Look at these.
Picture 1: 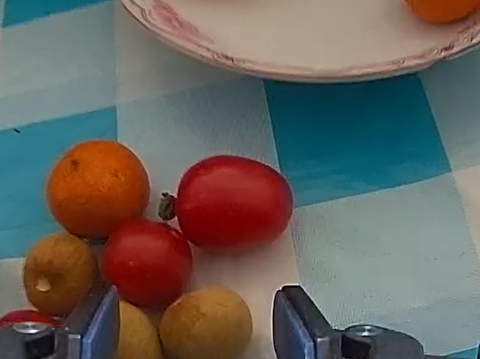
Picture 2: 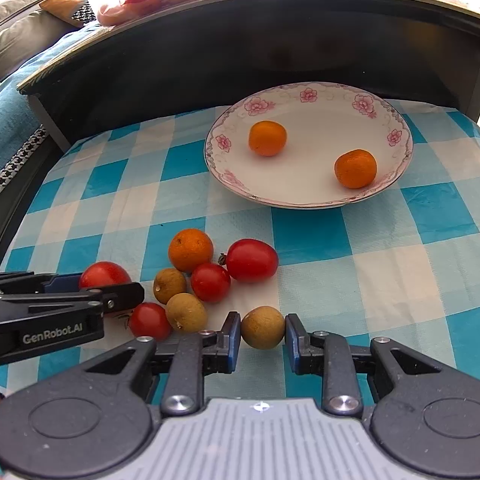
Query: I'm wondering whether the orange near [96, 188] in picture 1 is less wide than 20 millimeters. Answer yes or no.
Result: No
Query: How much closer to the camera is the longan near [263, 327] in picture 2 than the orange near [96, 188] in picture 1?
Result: 64 millimeters
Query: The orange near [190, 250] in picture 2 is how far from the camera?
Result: About 191 millimeters
